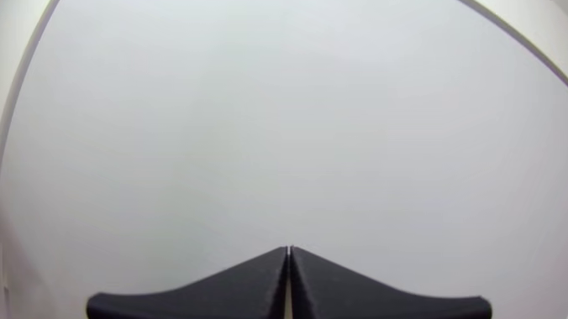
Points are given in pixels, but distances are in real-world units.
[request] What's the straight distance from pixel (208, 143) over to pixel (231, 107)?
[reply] 3.0 inches
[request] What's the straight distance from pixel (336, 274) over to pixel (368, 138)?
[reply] 19.4 inches
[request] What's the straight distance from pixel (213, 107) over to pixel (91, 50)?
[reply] 12.7 inches
